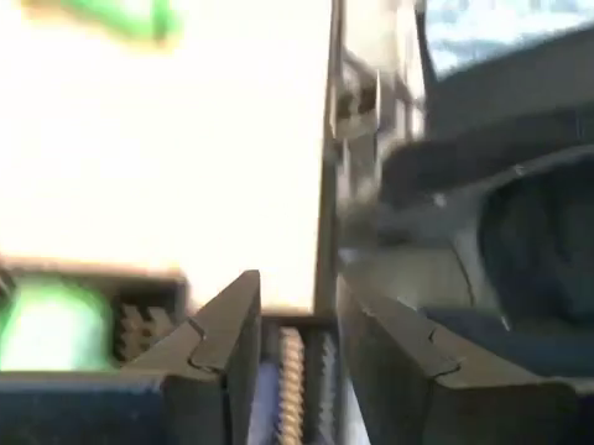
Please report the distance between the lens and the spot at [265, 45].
~323 mm
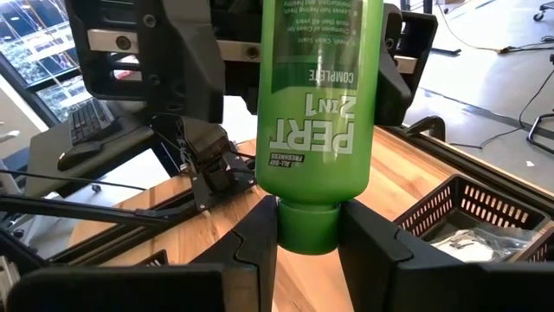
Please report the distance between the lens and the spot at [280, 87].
~84 mm
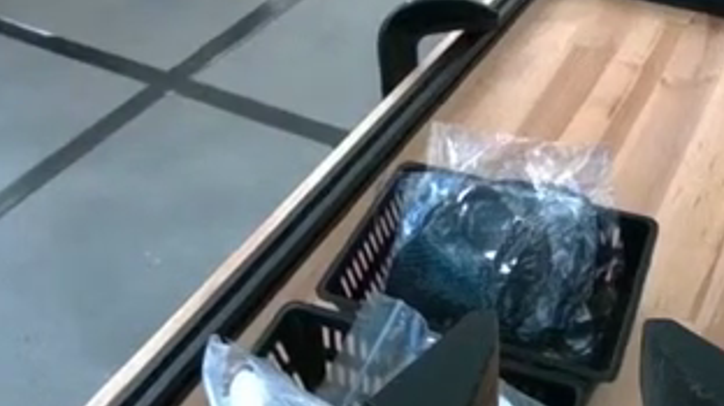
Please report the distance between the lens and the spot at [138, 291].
~1725 mm
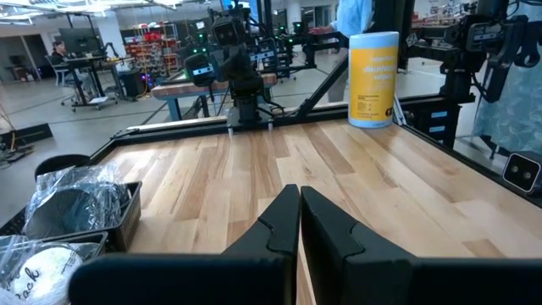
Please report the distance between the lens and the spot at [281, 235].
~66 mm
